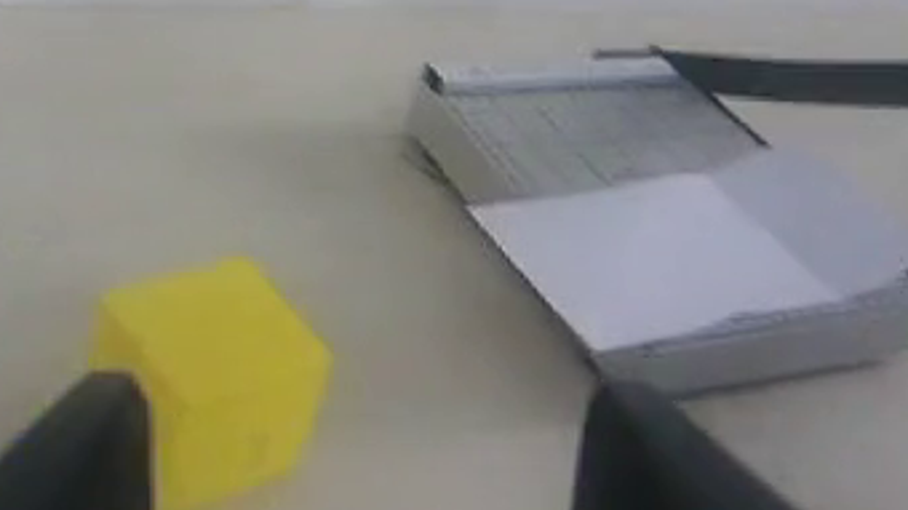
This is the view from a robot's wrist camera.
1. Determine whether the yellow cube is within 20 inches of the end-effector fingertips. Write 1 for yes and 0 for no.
1
